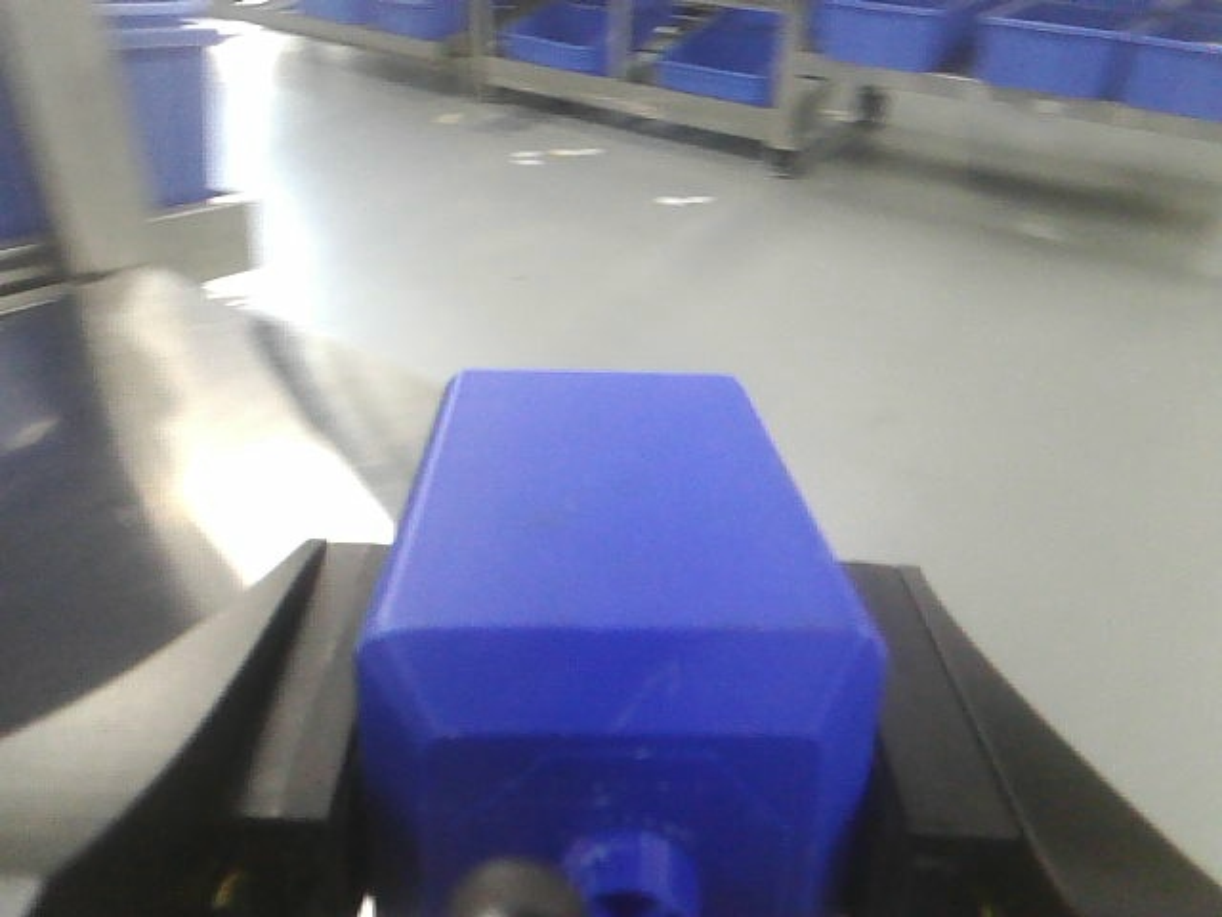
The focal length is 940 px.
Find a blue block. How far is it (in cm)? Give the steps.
Position in the image: (621, 648)
Edge pixels: (359, 644), (881, 644)
Size in the image = 881 - 359 = 522 px
Physical size ≈ 4.2 cm
Distance from the camera = focal length × physical size / size in the image = 940 × 4.2 / 522 = 7.6 cm
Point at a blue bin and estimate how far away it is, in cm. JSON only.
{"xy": [1058, 48], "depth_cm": 242.5}
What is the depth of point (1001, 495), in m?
1.686
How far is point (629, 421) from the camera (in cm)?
11.1
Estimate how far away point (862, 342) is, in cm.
216.6
